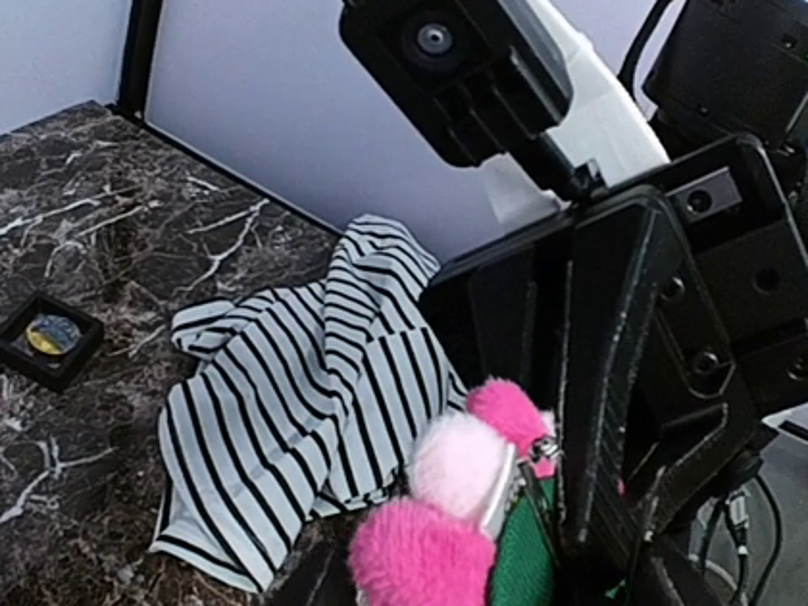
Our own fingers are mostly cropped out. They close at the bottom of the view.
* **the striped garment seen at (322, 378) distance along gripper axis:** 0.34 m
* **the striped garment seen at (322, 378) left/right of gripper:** Left
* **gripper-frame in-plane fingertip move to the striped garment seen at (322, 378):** 0.11 m to the left, then 0.22 m down
